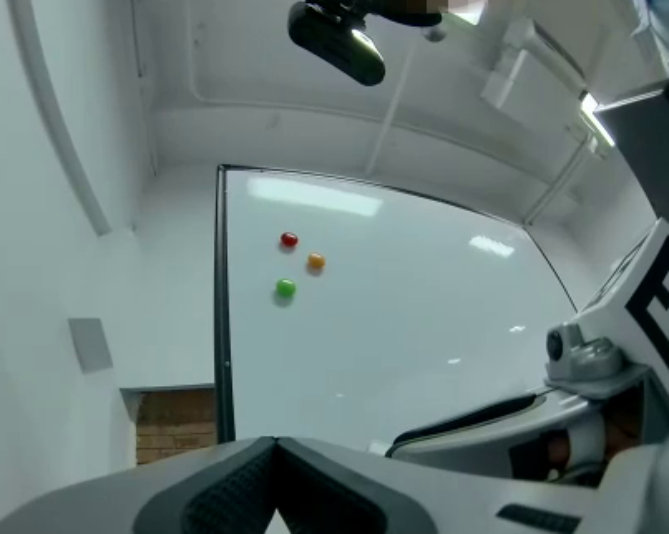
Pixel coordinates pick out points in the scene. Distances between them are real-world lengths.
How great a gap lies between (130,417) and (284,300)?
95.8cm

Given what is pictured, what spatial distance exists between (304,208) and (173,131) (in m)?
1.655

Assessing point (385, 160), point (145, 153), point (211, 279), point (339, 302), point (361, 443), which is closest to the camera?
point (361, 443)

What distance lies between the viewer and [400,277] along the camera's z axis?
1.512ft

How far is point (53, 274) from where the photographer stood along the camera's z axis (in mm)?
530

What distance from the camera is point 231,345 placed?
0.888 ft

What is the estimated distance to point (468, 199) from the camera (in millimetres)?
2622

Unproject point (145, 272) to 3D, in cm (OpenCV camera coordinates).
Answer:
(-91.5, -0.7, 101.2)

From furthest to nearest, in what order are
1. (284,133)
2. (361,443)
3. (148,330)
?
(284,133) > (148,330) > (361,443)

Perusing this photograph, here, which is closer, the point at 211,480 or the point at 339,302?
the point at 211,480

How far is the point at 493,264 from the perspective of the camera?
0.651 meters

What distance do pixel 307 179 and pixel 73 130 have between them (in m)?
0.933

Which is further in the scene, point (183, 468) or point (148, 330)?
point (148, 330)

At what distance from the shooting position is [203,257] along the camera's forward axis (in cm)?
118.0

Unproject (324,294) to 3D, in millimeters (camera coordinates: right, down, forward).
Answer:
(-14, 40, 374)

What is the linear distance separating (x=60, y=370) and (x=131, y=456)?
450mm

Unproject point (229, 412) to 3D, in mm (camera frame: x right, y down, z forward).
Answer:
(-107, 154, 220)

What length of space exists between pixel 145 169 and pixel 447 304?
1831 millimetres

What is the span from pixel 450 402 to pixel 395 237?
32.8 cm

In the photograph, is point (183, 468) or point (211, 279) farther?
point (211, 279)

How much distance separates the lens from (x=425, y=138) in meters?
2.141

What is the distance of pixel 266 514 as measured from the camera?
0.066m

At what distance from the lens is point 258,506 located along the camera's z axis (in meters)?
0.063
